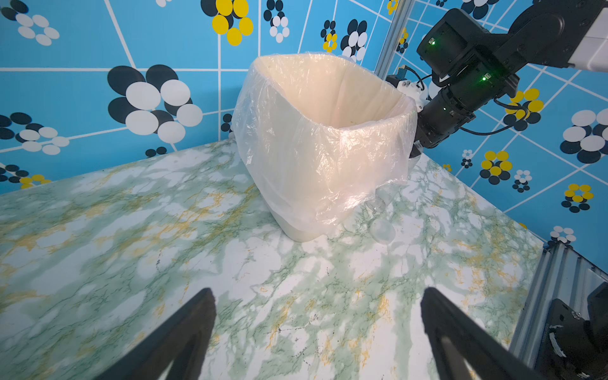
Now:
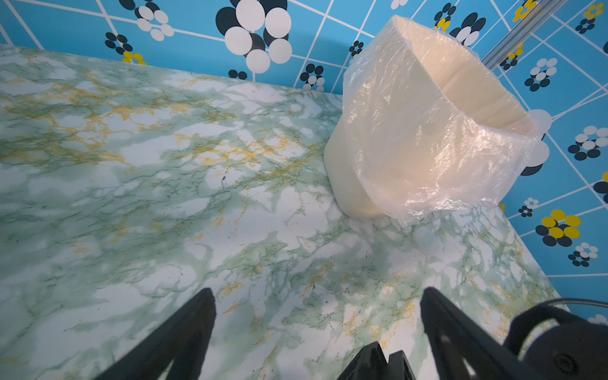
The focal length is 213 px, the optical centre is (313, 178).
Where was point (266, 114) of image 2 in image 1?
[194, 178]
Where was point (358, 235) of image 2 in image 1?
[315, 256]
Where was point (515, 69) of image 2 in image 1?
[408, 50]
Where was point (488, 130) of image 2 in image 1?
[349, 130]
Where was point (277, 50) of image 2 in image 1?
[186, 116]
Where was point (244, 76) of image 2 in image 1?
[163, 150]
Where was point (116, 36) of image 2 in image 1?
[4, 168]
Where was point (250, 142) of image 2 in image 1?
[182, 212]
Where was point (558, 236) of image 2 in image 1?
[498, 173]
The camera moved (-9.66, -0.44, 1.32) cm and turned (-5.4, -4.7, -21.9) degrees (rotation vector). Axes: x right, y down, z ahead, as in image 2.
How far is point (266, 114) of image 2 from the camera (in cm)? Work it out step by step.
Match in image 1: (194, 178)
Lens distortion: small
With the camera's turn undone = (194, 178) rotated by (5.4, 4.7, 21.9) degrees = (226, 119)
Parallax in x = 226 - 266 = -40 px
Pixels from centre = 226 - 313 = -87 px
Depth = (focal length * move right - pixels from centre * move ahead) / parallax = (213 * (-9.66) - (-87) * 1.32) / (-40) = (-2057.58 - (-114.84)) / (-40) = -1942.74 / (-40) = 48.6 cm
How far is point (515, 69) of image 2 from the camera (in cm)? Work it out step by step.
Match in image 1: (408, 50)
Lens distortion: small, but non-square pixels can throw off triangulation
Estimated depth ~ 66.2 cm
